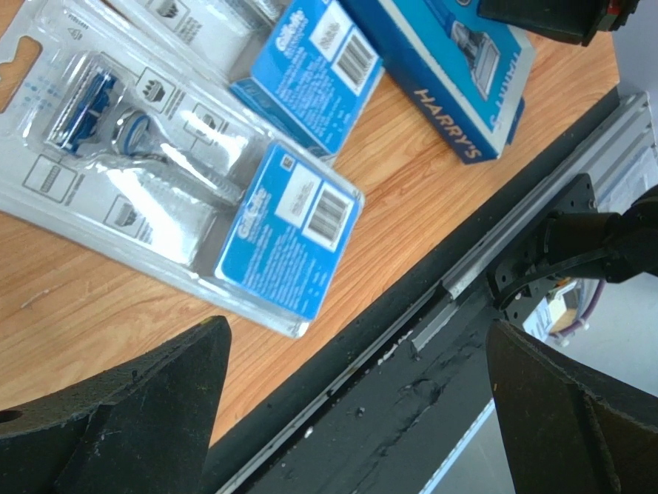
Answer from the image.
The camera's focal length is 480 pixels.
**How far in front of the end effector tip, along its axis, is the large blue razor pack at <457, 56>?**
24.6 cm.

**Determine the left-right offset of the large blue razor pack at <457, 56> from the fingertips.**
Right: 6.6 cm.

